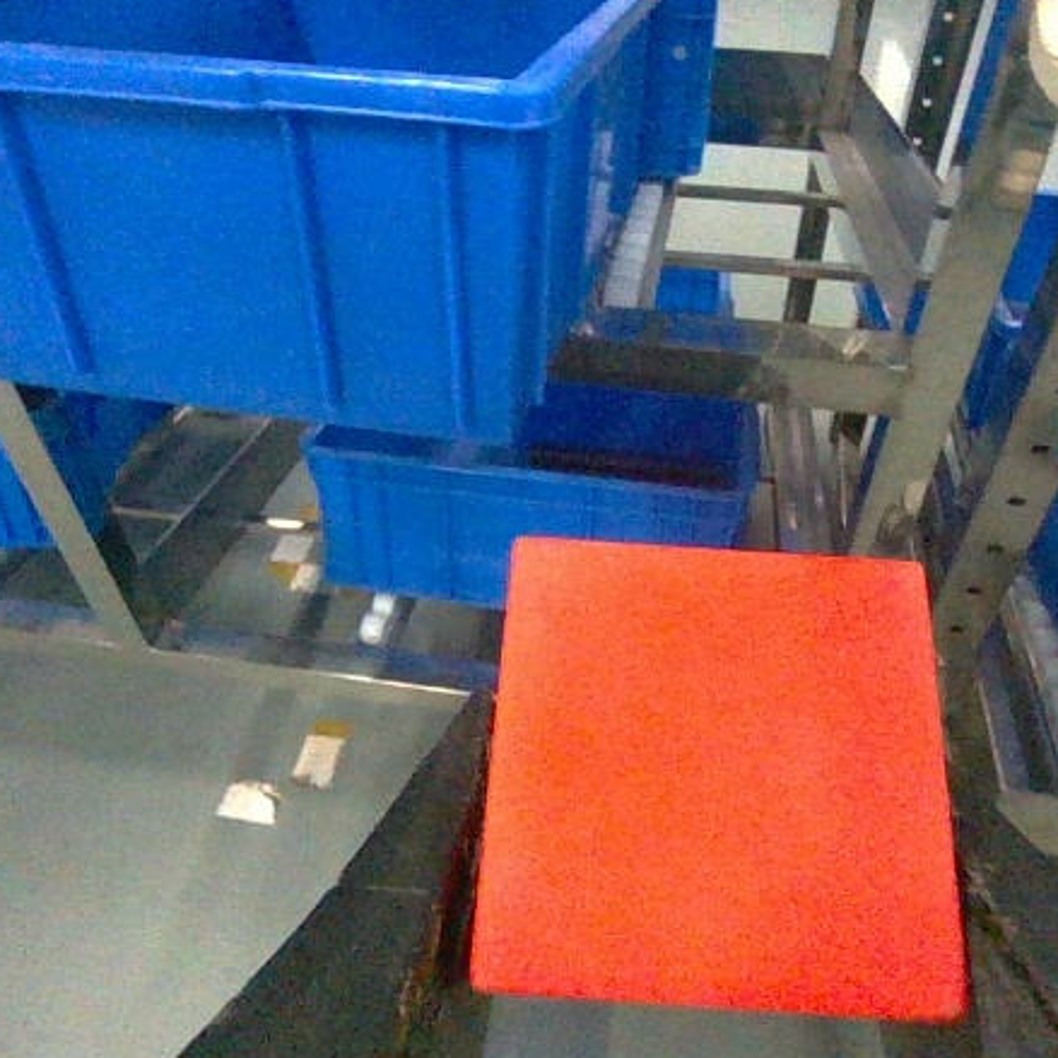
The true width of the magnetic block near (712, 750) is 3.6cm.
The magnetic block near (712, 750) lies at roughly 7.5cm from the camera.
